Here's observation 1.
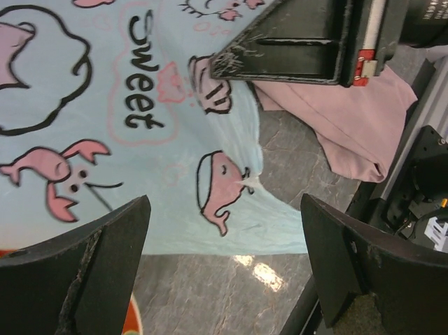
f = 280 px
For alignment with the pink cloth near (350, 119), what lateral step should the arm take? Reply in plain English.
For the pink cloth near (350, 119): 162 mm to the right.
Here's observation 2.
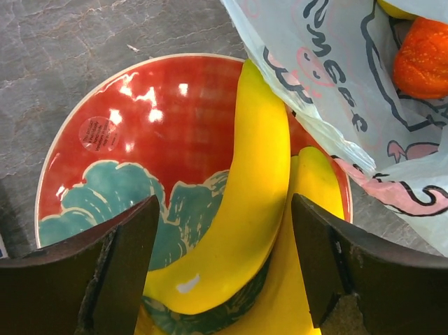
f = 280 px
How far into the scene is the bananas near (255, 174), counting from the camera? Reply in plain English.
143 mm.
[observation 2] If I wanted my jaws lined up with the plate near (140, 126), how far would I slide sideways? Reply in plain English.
60 mm to the left or so.
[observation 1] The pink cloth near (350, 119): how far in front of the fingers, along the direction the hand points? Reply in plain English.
197 mm ahead.
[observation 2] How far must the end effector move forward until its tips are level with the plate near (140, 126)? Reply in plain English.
Around 65 mm to go.
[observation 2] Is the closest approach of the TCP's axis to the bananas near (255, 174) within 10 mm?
No.
